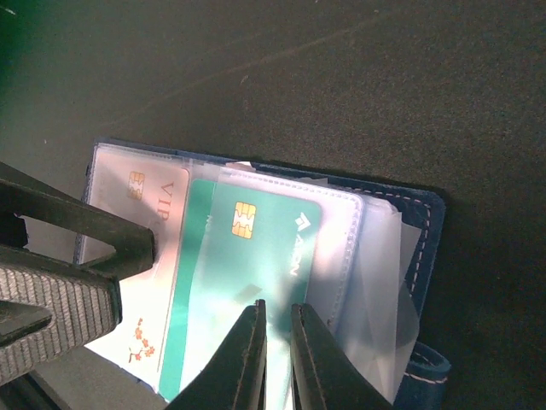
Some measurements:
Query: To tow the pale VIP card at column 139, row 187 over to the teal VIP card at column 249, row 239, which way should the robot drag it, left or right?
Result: right
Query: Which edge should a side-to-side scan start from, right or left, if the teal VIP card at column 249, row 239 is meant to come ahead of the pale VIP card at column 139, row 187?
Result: right
